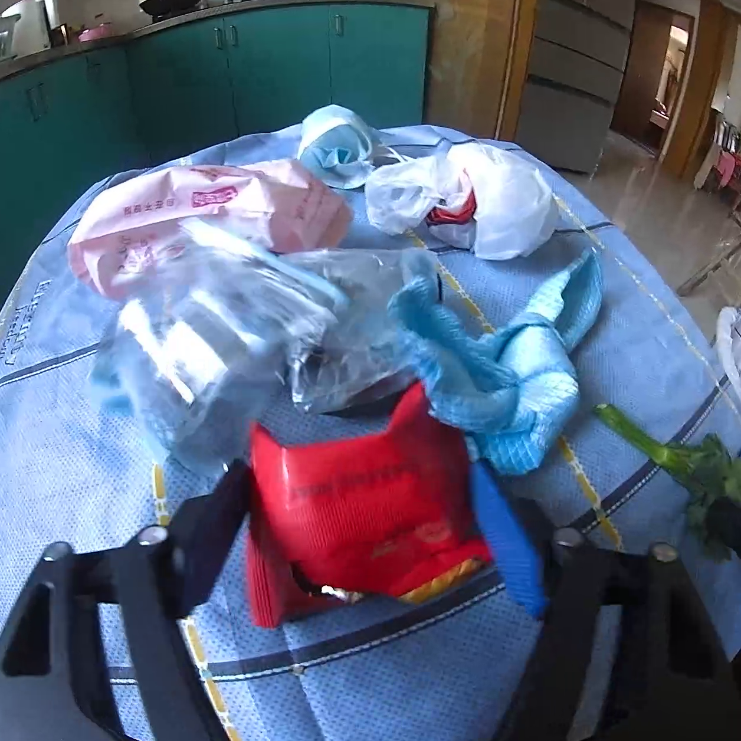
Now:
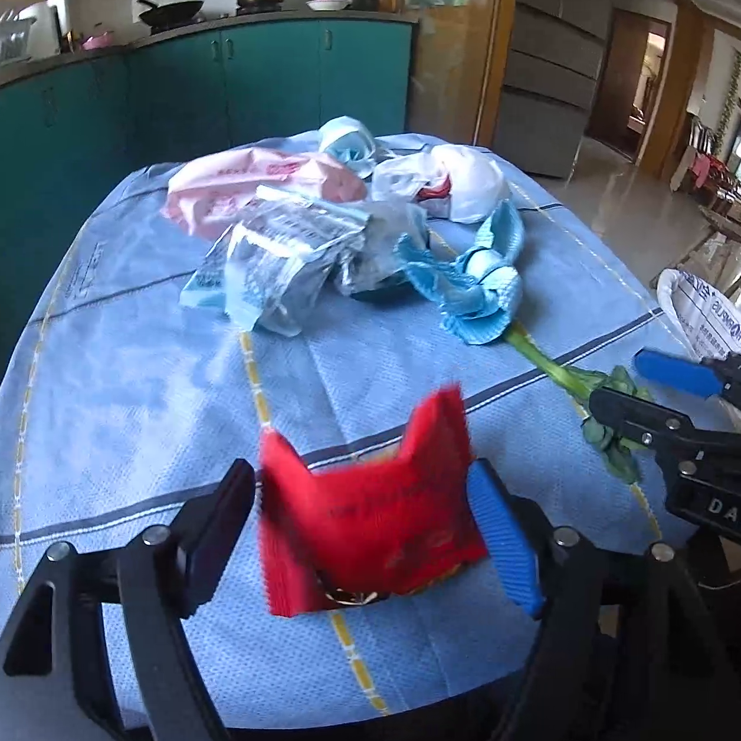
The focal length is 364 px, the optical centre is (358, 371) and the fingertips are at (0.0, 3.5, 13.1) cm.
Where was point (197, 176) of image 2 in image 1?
[100, 219]
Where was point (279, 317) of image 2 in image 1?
[201, 449]
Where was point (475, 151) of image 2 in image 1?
[507, 154]
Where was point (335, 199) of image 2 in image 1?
[290, 244]
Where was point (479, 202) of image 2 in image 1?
[517, 232]
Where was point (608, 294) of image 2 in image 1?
[672, 362]
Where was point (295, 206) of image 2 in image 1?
[228, 260]
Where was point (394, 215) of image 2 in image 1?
[382, 274]
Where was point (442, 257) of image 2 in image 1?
[459, 317]
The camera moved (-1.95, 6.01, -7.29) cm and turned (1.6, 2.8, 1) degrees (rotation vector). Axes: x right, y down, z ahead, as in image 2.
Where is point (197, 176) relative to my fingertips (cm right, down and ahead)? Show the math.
Match in image 1: (100, 219)
Lens distortion: too large to triangulate
Depth by eye ~ 19.0 cm
Right of the camera ~ -10.2 cm
Down from the camera ~ -12.4 cm
Offset = (right, down, depth) - fingertips = (-10.2, -12.4, 19.0) - (0.0, 3.5, 13.1) = (-10.2, -15.9, 5.9) cm
Between the fingers? no
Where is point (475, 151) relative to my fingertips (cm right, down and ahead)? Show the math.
Match in image 1: (507, 154)
Lens distortion: too large to triangulate
Depth by eye ~ 23.7 cm
Right of the camera ~ 9.2 cm
Down from the camera ~ -17.3 cm
Offset = (right, down, depth) - fingertips = (9.2, -17.3, 23.7) - (0.0, 3.5, 13.1) = (9.2, -20.8, 10.6) cm
Between the fingers? no
